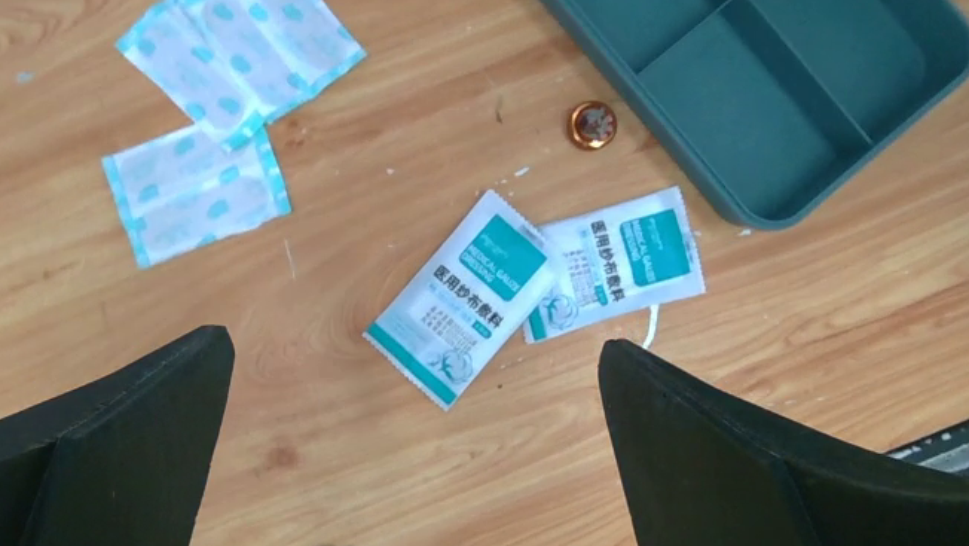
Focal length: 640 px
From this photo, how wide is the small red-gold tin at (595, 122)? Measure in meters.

0.025 meters.

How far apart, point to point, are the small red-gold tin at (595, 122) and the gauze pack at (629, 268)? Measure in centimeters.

7.9 centimeters.

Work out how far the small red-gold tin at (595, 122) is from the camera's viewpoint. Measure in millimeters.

339 millimeters.

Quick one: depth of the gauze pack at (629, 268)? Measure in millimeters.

341 millimeters.

